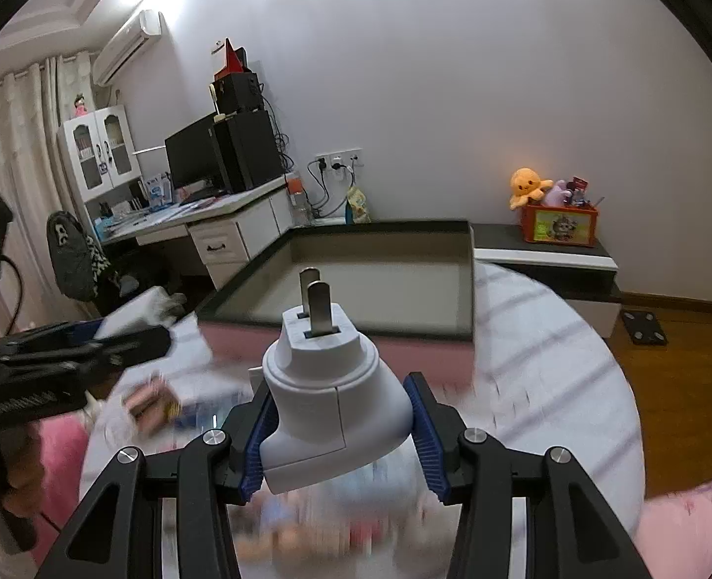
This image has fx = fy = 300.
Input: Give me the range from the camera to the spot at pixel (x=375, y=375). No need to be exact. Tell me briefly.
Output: I'd say 9 centimetres.
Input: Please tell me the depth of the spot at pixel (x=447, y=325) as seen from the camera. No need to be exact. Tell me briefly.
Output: The camera is 29 centimetres from the spot at pixel (x=447, y=325).
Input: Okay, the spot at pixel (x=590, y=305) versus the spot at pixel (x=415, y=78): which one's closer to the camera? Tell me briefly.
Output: The spot at pixel (x=590, y=305), I think.
